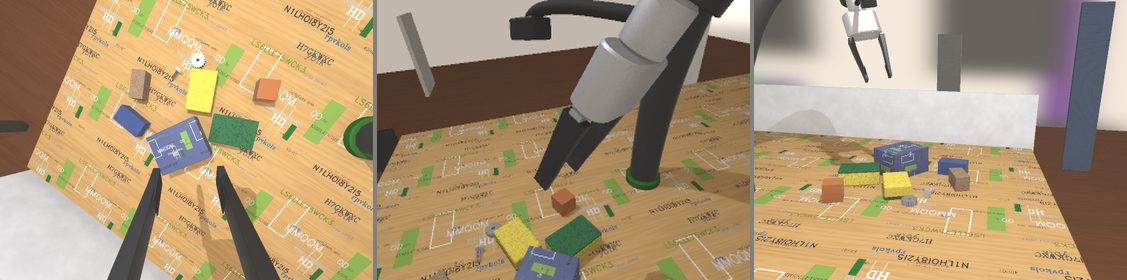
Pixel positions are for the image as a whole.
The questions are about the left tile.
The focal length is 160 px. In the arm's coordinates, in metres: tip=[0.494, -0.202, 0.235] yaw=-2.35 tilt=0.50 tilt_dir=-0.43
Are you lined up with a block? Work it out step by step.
Block: pixel (267, 90)
Going straight down, the gripper lands at: (203, 147)
Gap right in the image ≈ 0.130 m
Gap up in the image ≈ 0.113 m
Image right, in the arm's axes = (cos(yaw), sin(yaw)) = (cos(-2.35), sin(-2.35)) = (-0.703, -0.711)
Image up, in the arm's axes = (-sin(yaw), cos(yaw)) = (0.711, -0.703)
Move = gap right × image right + gap up × image up = 0.130 × (-0.703, -0.711) + 0.113 × (0.711, -0.703) = (-0.011, -0.172) m
New position = tip + move = (0.494, -0.202) + (-0.011, -0.172) = (0.483, -0.374) m
Length of the move = √((-0.011)² + (-0.172)²) = 0.172 m
Lined up (within 0.02 m)? 0.172 ≥ 0.02, so no
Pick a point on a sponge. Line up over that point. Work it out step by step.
Sponge: pixel (233, 131)
Going straight down, the gripper lands at: (203, 147)
Gap right in the image ≈ 0.062 m
Gap up in the image ≈ 0.031 m
Image right, in the arm's axes = (cos(yaw), sin(yaw)) = (cos(-2.35), sin(-2.35)) = (-0.703, -0.711)
Image up, in the arm's axes = (-sin(yaw), cos(yaw)) = (0.711, -0.703)
Move = gap right × image right + gap up × image up = 0.062 × (-0.703, -0.711) + 0.031 × (0.711, -0.703) = (-0.022, -0.066) m
New position = tip + move = (0.494, -0.202) + (-0.022, -0.066) = (0.472, -0.268) m
Length of the move = √((-0.022)² + (-0.066)²) = 0.070 m
Lined up before the move (within 0.02 m)? 0.070 ≥ 0.02, so no
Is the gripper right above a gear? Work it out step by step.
Gear: pixel (197, 58)
Going straight down, the gripper lands at: (203, 147)
Gap right in the image ≈ -0.015 m
Gap up in the image ≈ 0.202 m
Image right, in the arm's axes = (cos(yaw), sin(yaw)) = (cos(-2.35), sin(-2.35)) = (-0.703, -0.711)
Image up, in the arm's axes = (-sin(yaw), cos(yaw)) = (0.711, -0.703)
Move = gap right × image right + gap up × image up = -0.015 × (-0.703, -0.711) + 0.202 × (0.711, -0.703) = (0.154, -0.131) m
New position = tip + move = (0.494, -0.202) + (0.154, -0.131) = (0.648, -0.333) m
Length of the move = √(0.154² + (-0.131)²) = 0.202 m
Lined up (within 0.02 m)? 0.202 ≥ 0.02, so no
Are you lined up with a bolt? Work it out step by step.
Bolt: pixel (176, 72)
Going straight down, the gripper lands at: (203, 147)
Gap right in the image ≈ -0.068 m
Gap up in the image ≈ 0.175 m
Image right, in the arm's axes = (cos(yaw), sin(yaw)) = (cos(-2.35), sin(-2.35)) = (-0.703, -0.711)
Image up, in the arm's axes = (-sin(yaw), cos(yaw)) = (0.711, -0.703)
Move = gap right × image right + gap up × image up = -0.068 × (-0.703, -0.711) + 0.175 × (0.711, -0.703) = (0.172, -0.075) m
New position = tip + move = (0.494, -0.202) + (0.172, -0.075) = (0.666, -0.277) m
Length of the move = √(0.172² + (-0.075)²) = 0.188 m
Lined up (within 0.02 m)? 0.188 ≥ 0.02, so no
